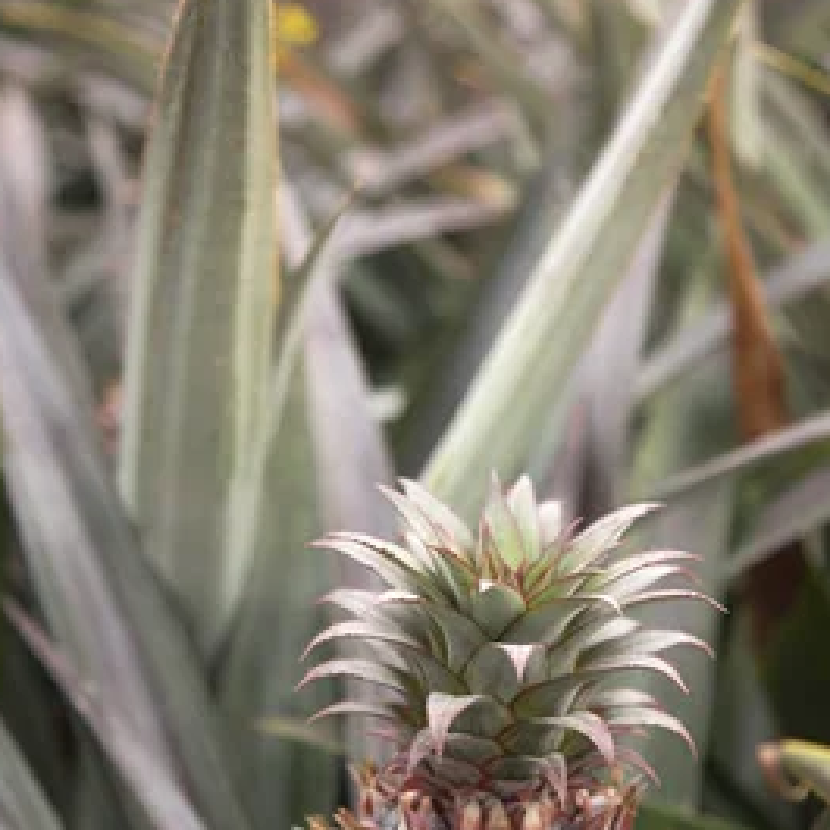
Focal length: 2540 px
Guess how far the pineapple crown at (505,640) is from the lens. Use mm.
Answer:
671 mm
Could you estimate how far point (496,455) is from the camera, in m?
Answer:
0.877 m
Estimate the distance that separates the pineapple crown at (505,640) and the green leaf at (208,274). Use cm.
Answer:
23.5 cm
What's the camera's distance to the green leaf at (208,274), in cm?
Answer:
84.9 cm
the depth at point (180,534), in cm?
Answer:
92.4 cm
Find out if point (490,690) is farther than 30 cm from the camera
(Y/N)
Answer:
Y
